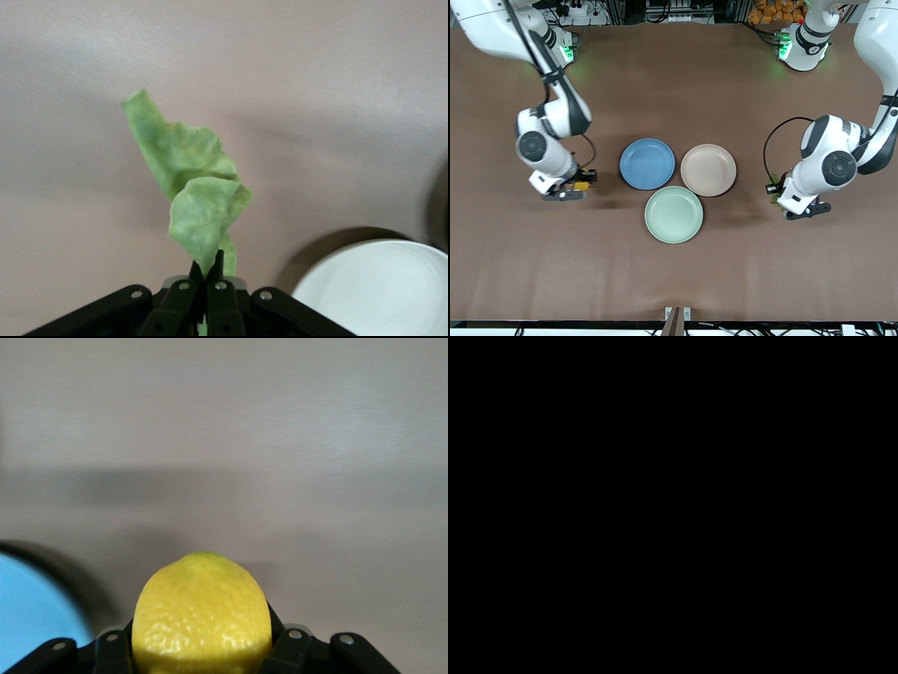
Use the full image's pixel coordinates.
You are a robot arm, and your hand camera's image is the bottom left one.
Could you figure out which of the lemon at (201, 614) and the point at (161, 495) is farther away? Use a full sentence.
Ranking the lemon at (201, 614) and the point at (161, 495) by depth, the farther comes out as the point at (161, 495).
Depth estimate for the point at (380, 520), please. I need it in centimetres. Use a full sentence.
The estimated depth of the point at (380, 520) from the camera is 21.7 centimetres.
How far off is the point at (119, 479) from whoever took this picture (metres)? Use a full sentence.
The point at (119, 479) is at a depth of 0.214 metres.
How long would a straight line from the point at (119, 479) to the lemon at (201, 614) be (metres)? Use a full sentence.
The Euclidean distance from the point at (119, 479) to the lemon at (201, 614) measures 0.145 metres.
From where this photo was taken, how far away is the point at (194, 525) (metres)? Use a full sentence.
From the viewpoint of this photo, the point at (194, 525) is 0.220 metres away.
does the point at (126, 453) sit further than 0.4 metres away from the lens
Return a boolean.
false
